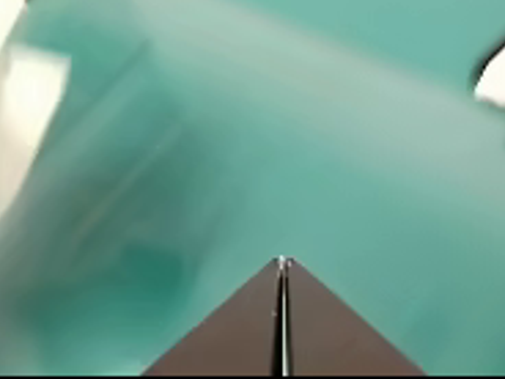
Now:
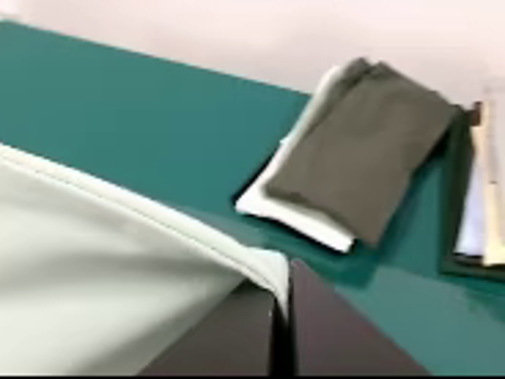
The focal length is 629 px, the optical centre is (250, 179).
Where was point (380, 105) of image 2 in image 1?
out of view
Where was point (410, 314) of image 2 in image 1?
out of view
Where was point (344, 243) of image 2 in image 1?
out of view
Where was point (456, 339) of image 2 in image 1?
out of view
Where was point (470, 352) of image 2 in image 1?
out of view
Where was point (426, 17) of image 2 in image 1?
out of view
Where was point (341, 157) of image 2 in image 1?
out of view
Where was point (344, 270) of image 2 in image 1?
out of view
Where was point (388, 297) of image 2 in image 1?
out of view
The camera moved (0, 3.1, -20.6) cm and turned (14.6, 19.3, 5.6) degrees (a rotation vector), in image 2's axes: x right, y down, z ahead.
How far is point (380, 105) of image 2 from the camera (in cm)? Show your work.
Match in image 1: out of view, so can't triangulate
Depth ≈ 84.4 cm
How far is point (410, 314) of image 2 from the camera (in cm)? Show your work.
Match in image 1: out of view, so can't triangulate
Depth ≈ 73.0 cm
